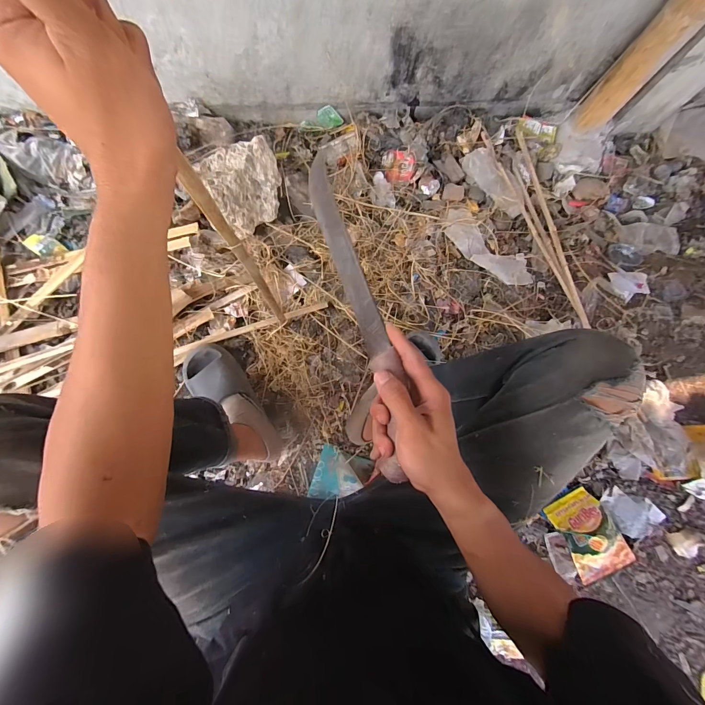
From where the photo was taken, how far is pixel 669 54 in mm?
774

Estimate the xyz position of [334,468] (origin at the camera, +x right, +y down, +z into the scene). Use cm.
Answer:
(-4.3, 27.3, 76.7)

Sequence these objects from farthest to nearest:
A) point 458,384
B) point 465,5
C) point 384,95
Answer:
point 384,95 → point 465,5 → point 458,384

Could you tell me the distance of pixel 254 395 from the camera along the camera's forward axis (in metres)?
0.778

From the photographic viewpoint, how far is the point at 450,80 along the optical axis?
2.843 feet

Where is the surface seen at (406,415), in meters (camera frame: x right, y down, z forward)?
(0.049, 0.057, 0.294)

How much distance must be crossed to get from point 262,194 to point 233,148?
0.391 ft

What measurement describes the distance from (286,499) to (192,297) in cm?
54.7

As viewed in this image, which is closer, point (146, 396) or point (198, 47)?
point (146, 396)

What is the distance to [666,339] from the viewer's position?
0.868m

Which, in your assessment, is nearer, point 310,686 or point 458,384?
point 310,686

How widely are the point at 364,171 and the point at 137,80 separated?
0.859 m

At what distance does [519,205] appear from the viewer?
3.066 ft

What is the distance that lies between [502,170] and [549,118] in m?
0.259

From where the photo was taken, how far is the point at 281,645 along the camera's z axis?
368 millimetres

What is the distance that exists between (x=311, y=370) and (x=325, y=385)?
51mm

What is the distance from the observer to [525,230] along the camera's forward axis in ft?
3.131

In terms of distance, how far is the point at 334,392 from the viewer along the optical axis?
0.792m

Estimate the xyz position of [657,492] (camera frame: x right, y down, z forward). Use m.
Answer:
(0.738, 0.339, 0.787)

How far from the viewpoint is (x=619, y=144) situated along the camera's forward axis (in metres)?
1.021

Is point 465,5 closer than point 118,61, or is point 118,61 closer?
point 118,61

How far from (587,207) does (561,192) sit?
9.1 cm

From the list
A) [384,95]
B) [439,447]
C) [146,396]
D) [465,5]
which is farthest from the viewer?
[384,95]
